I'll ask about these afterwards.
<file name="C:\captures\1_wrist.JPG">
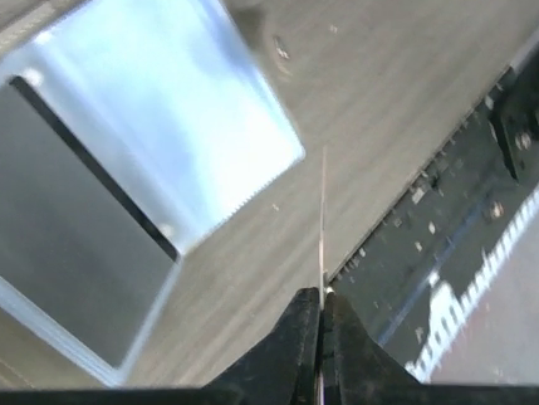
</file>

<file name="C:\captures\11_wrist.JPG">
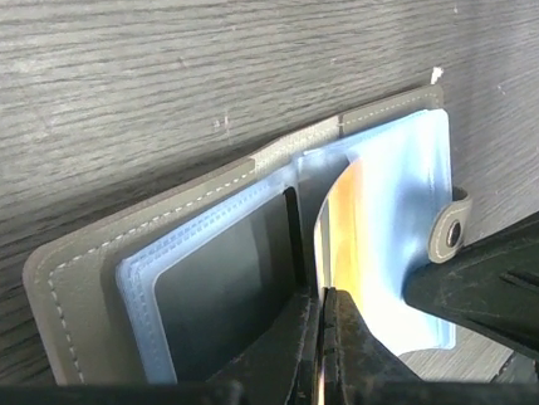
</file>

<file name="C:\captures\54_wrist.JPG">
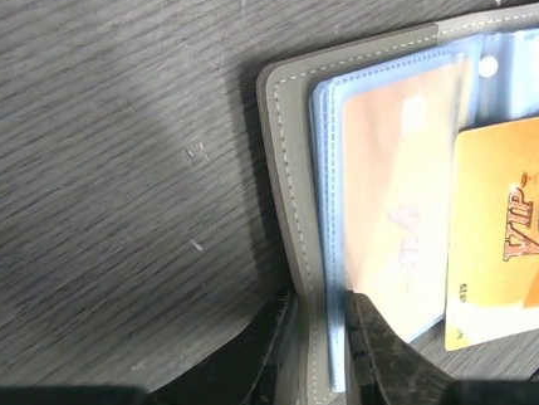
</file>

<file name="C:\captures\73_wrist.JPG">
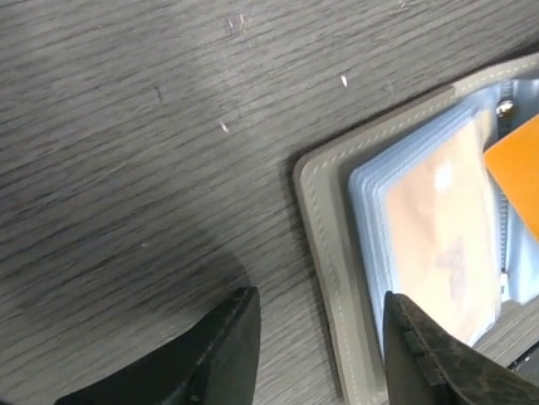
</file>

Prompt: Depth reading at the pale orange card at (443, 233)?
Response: The depth is 16.8 cm.

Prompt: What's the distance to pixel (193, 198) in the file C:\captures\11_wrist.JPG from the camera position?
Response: Pixel (193, 198) in the file C:\captures\11_wrist.JPG sits about 13.0 cm away.

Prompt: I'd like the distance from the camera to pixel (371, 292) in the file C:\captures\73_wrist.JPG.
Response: Depth: 16.6 cm.

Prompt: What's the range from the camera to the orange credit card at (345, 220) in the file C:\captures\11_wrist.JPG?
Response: Around 17.4 cm.

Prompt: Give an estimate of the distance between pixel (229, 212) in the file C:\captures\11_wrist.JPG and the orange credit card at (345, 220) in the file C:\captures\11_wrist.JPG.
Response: That's roughly 4.9 cm.

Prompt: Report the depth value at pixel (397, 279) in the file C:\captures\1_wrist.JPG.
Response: Looks like 33.5 cm.

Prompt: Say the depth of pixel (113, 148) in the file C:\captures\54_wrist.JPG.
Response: Maybe 11.3 cm.

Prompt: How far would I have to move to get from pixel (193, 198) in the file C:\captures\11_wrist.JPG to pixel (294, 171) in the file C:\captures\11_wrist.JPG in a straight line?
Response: It's about 3.5 cm.

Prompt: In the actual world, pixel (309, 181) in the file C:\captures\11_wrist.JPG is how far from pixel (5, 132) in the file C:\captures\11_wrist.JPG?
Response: Roughly 8.2 cm.

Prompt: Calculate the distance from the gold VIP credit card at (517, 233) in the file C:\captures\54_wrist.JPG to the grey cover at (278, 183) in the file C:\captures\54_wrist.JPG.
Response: roughly 9.7 cm

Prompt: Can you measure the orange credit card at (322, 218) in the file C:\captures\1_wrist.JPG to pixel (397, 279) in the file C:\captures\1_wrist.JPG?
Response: Approximately 8.1 cm.

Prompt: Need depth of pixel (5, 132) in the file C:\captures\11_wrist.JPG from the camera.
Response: About 10.2 cm from the camera.

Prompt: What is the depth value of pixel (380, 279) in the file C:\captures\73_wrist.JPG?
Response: Roughly 16.0 cm.

